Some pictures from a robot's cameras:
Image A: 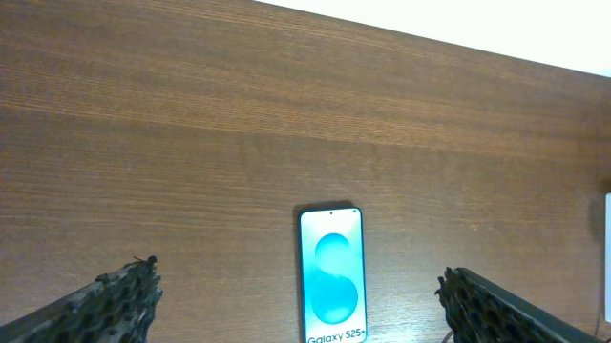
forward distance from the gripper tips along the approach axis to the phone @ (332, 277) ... 0.190 m
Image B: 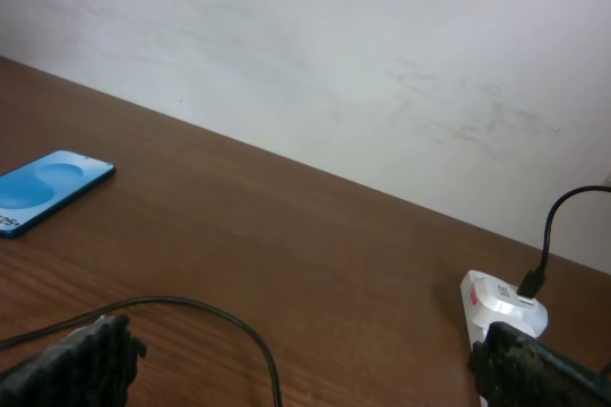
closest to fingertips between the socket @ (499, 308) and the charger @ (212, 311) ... the charger
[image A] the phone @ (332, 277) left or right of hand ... right
